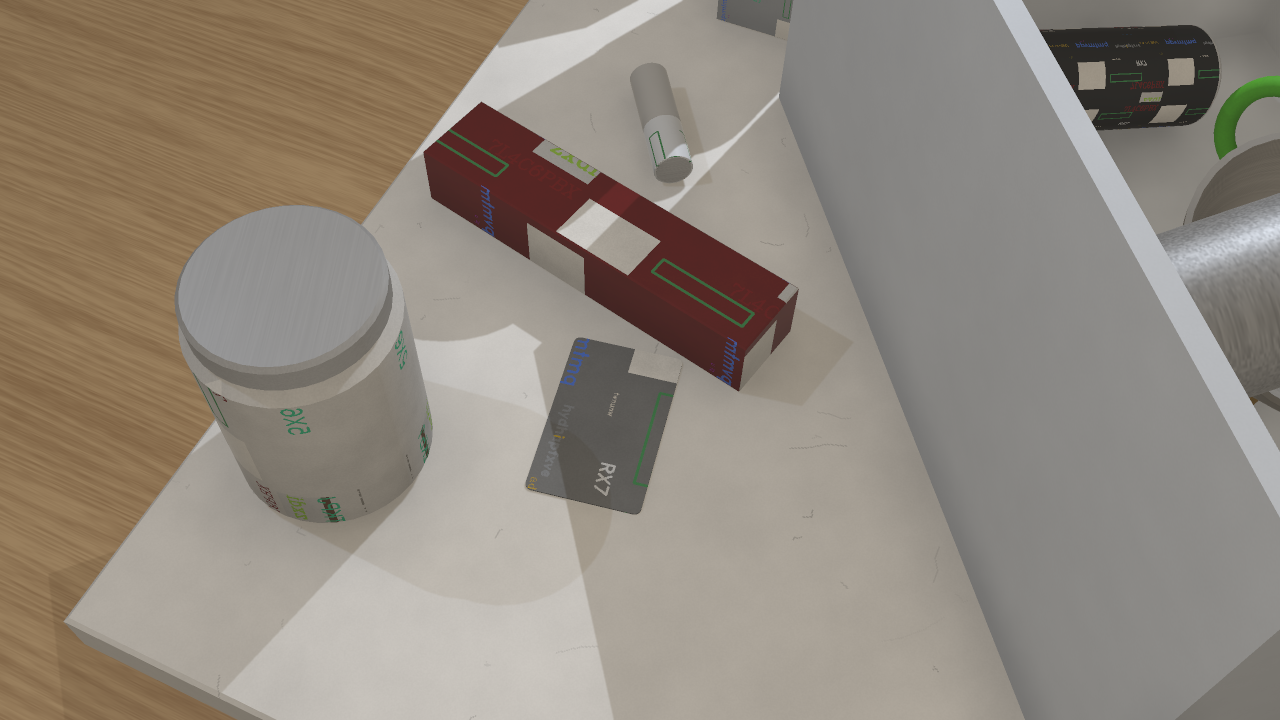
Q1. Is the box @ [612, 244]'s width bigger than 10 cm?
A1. No

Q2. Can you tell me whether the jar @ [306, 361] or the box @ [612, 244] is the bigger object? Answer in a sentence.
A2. It's the box.

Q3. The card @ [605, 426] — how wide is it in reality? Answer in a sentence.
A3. I'd say 5.3 cm.

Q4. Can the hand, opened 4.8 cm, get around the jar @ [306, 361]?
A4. No

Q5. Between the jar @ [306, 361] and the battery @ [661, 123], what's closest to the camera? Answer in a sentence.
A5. That's the jar.

